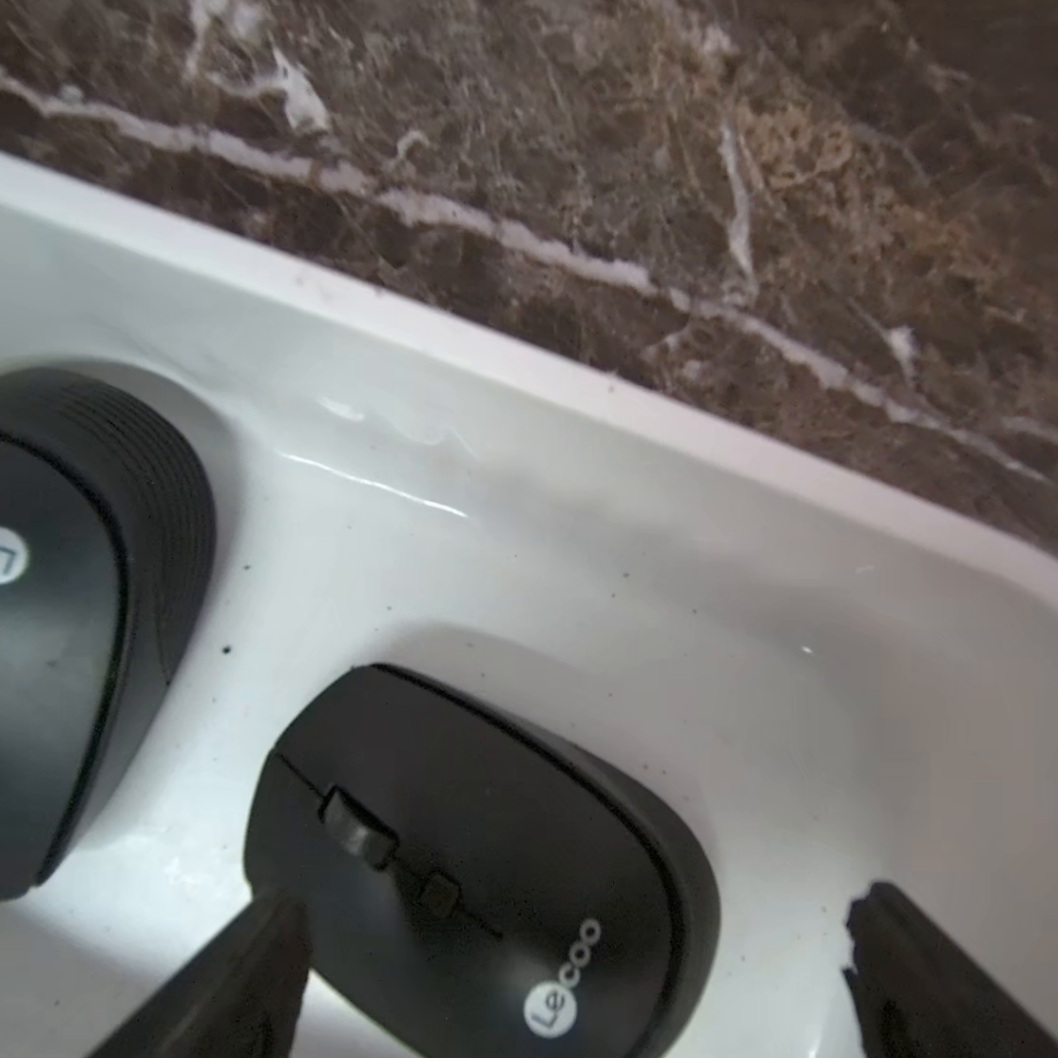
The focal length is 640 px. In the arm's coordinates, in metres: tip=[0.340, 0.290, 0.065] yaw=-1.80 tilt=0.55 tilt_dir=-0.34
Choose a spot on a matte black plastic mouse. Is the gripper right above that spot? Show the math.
Matte black plastic mouse: at (504, 882)
Where the gripper would land: (565, 867)
Gap right in the picture ~ -0.011 m
Gap up in the picture ~ -0.002 m
Picture right, in the arm's axes = (cos(yaw), sin(yaw)) = (cos(-1.80), sin(-1.80)) = (-0.227, -0.974)
Picture up, in the arm's axes = (-sin(yaw), cos(yaw)) = (0.974, -0.227)
Move = gap right * picture right + gap up * picture up = -0.011 * (-0.227, -0.974) + (-0.002) * (0.974, -0.227) = (0.001, 0.011) m
Goal = tip + move = (0.340, 0.290) + (0.001, 0.011) = (0.341, 0.301) m
Length of the move = sqrt(0.001**2 + 0.011**2) = 0.011 m
Lined up (within 0.02 m)? 0.011 < 0.02, so yes
